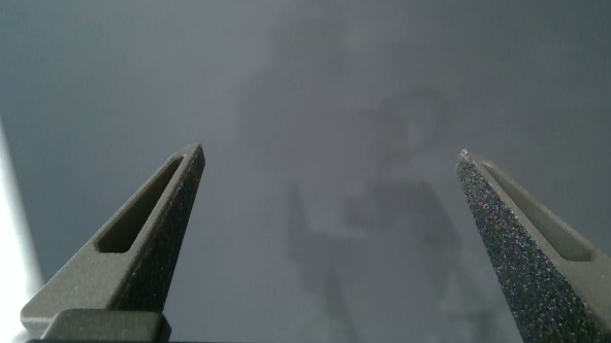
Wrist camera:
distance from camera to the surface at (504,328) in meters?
Roughly 0.244 meters.
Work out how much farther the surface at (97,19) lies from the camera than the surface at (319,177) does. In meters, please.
Roughly 0.043 meters.
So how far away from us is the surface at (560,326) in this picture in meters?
Roughly 0.073 meters.
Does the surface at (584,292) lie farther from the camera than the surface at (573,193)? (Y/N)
N.
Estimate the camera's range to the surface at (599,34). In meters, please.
Roughly 0.234 meters.
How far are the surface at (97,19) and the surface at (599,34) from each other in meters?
Roughly 0.417 meters.
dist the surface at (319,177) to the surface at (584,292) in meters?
Roughly 0.209 meters.
